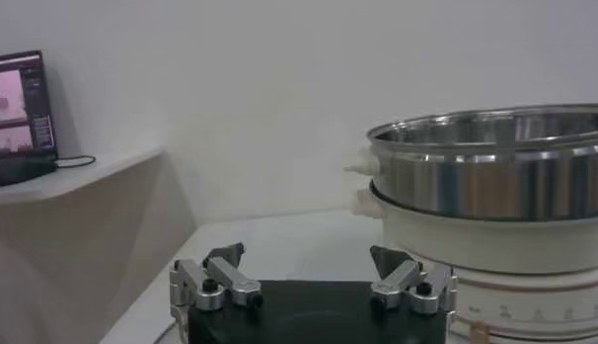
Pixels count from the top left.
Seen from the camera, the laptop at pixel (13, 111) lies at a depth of 743mm.
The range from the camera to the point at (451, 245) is 334mm.
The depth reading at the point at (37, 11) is 744mm.
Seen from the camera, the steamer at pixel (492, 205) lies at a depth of 295mm.
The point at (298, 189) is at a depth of 790mm.
